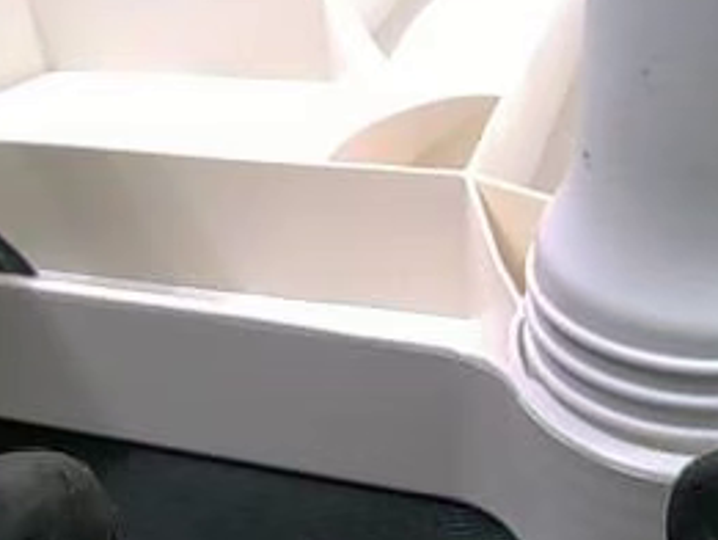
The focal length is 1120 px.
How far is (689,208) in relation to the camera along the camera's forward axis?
0.440 feet

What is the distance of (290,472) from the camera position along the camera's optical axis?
206 millimetres

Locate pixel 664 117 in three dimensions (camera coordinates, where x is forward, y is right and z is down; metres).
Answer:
(0.131, 0.034, -0.017)

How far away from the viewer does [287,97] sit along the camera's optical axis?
32.8 centimetres

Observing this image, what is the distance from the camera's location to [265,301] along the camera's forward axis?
0.776ft

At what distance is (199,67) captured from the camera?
0.344m

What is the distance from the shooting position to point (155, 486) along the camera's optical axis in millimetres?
205

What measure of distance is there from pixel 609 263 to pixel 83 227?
0.138 meters

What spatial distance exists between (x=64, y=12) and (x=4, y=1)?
0.060 ft

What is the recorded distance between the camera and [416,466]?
0.192 m

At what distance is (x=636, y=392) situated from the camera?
144 mm

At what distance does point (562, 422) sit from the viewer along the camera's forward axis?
0.155 meters

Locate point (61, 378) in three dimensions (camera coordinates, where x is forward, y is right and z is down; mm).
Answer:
(209, -57, 21)

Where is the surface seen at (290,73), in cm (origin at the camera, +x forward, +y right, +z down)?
(33.5, -2.1, -5.7)
